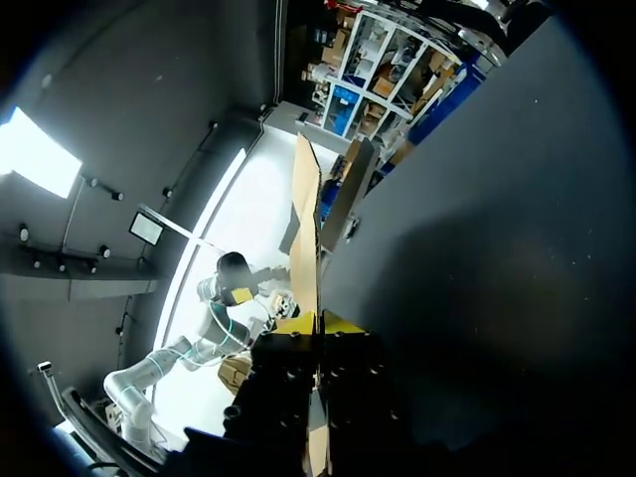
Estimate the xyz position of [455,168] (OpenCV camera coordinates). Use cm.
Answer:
(18.3, -9.5, 22.8)

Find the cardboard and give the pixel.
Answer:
[306,220]

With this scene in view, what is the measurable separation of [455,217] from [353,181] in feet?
6.490

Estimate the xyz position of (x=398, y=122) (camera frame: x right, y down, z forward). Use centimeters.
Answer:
(111.8, -164.8, 249.6)

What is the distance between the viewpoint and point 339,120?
9.986 ft

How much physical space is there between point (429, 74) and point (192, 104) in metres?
3.329

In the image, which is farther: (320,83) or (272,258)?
(272,258)

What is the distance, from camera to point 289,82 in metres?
3.188

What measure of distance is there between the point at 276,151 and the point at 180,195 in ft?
6.461

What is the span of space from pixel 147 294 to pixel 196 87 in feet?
11.735

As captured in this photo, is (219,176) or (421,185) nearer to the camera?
(421,185)

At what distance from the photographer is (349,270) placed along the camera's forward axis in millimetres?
528

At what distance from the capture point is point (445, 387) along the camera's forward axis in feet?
0.346

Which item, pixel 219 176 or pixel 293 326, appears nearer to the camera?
pixel 293 326

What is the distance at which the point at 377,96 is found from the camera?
219.1 cm

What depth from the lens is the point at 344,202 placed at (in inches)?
79.54

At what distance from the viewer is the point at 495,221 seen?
134 mm

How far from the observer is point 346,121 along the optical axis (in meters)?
2.977
